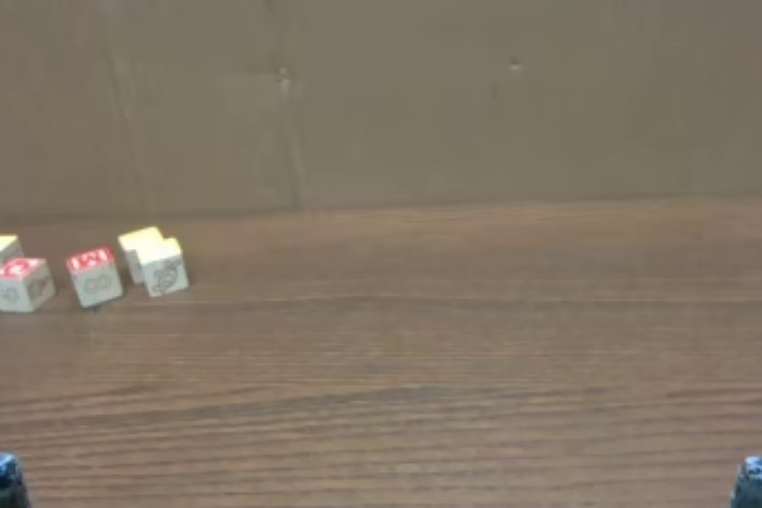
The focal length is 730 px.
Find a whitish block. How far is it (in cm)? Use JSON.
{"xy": [21, 281], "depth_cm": 52.5}
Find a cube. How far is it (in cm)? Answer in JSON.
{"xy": [92, 266], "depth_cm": 52.3}
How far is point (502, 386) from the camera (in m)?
0.400
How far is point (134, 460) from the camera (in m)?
0.379
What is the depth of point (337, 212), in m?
0.639
